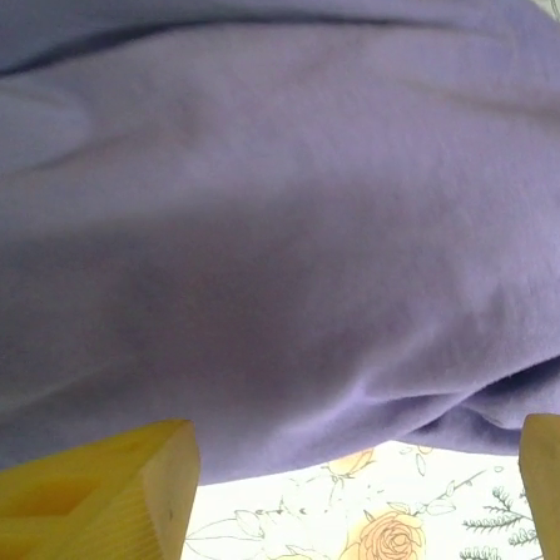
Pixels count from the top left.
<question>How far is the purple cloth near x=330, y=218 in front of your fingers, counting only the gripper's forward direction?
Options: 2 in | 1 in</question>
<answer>2 in</answer>
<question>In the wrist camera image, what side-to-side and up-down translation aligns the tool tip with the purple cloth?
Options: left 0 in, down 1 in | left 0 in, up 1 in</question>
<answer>left 0 in, up 1 in</answer>
